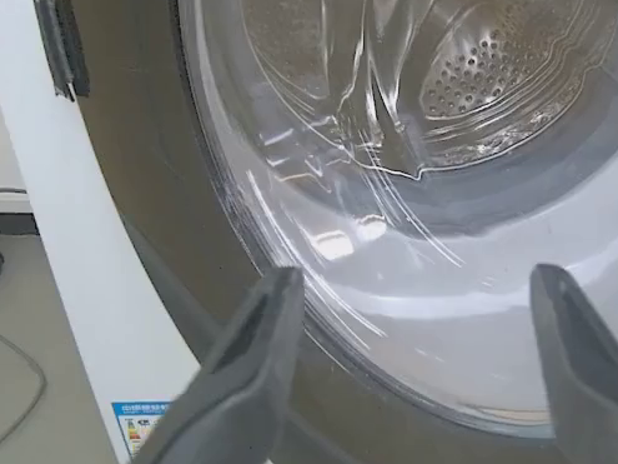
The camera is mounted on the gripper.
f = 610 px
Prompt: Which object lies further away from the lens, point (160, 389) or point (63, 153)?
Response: point (160, 389)

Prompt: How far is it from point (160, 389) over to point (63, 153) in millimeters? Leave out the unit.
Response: 232

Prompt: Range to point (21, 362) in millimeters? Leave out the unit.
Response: 874

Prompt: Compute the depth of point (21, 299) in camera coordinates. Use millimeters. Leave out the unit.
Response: 1000

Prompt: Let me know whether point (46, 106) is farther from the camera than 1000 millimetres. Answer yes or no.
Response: No

